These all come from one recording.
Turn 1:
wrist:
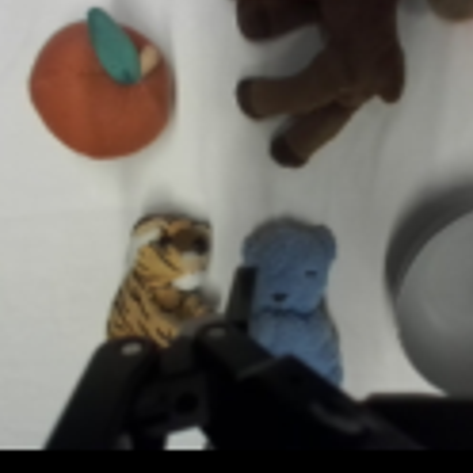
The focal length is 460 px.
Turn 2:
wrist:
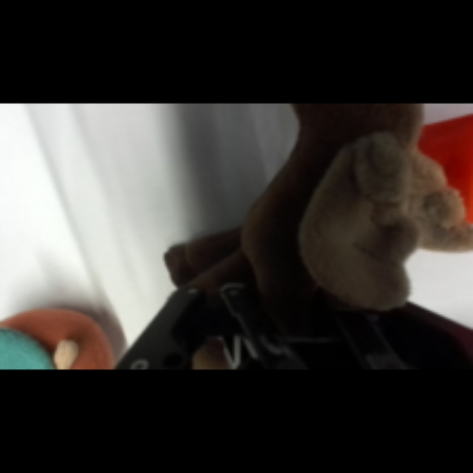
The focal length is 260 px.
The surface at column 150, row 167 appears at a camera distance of 17.8cm.
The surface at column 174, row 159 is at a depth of 17.6cm.
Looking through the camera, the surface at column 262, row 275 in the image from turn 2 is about 11.5cm away.
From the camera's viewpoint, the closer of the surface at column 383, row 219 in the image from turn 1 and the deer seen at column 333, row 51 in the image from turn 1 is the deer seen at column 333, row 51 in the image from turn 1.
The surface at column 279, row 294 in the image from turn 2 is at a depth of 11.4cm.
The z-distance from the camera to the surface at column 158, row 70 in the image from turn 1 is 32.5cm.
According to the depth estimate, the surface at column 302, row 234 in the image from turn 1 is 37.5cm from the camera.
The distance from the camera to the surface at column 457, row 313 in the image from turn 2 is 20.1cm.
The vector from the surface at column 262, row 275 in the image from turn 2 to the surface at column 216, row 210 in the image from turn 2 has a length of 8.4cm.
